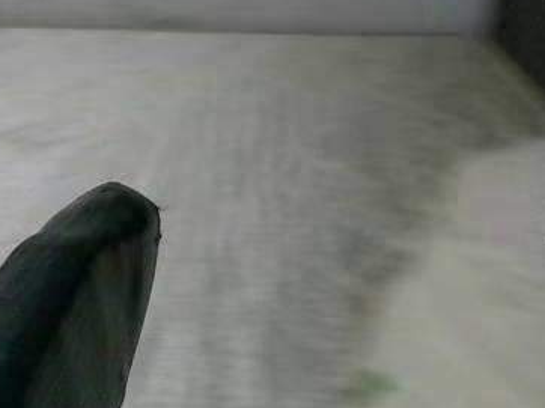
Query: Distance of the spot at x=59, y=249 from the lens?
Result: 2.9 in
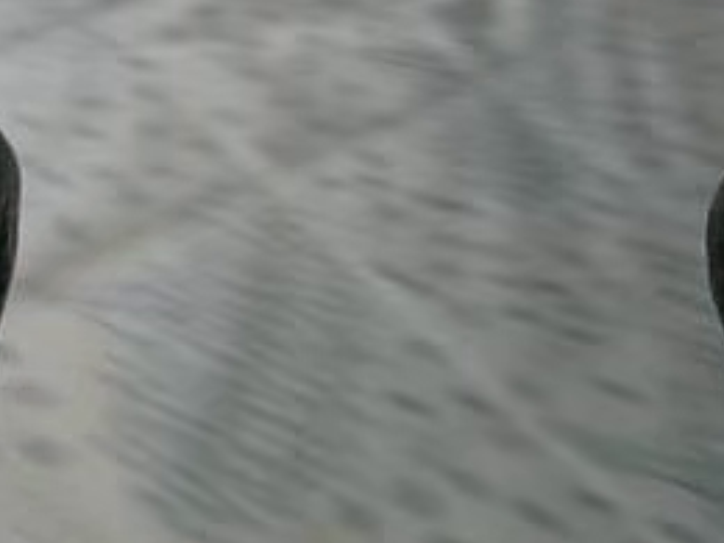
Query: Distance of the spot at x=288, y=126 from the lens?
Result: 13.9 in
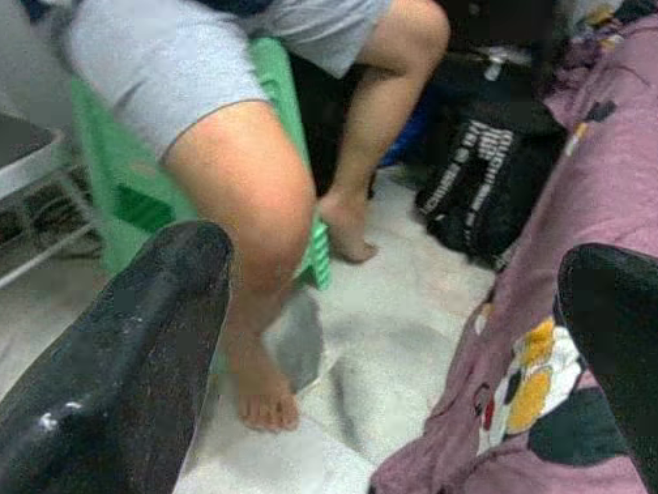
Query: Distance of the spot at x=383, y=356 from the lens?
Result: 40.9 in
